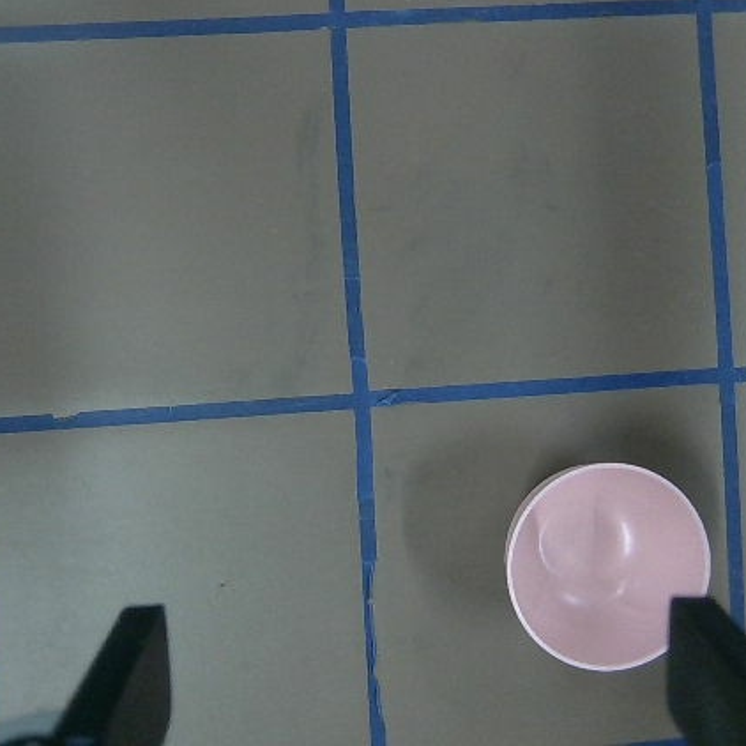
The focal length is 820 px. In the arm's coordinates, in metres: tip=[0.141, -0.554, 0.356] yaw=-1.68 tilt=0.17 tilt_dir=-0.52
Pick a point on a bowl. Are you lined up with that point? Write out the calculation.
Bowl: at (605, 543)
Where the gripper would land: (338, 448)
Error right in the picture ≈ 0.168 m
Error up in the picture ≈ -0.064 m
Picture right, in the arm's axes = (cos(yaw), sin(yaw)) = (cos(-1.68), sin(-1.68)) = (-0.109, -0.994)
Picture up, in the arm's axes = (-sin(yaw), cos(yaw)) = (0.994, -0.109)
Move = error right × picture right + error up × picture up = 0.168 × (-0.109, -0.994) + (-0.064) × (0.994, -0.109) = (-0.082, -0.160) m
New position = tip + move = (0.141, -0.554) + (-0.082, -0.160) = (0.059, -0.714) m
Length of the move = √((-0.082)² + (-0.160)²) = 0.180 m
Lined up (within 0.02 m)? 0.180 ≥ 0.02, so no
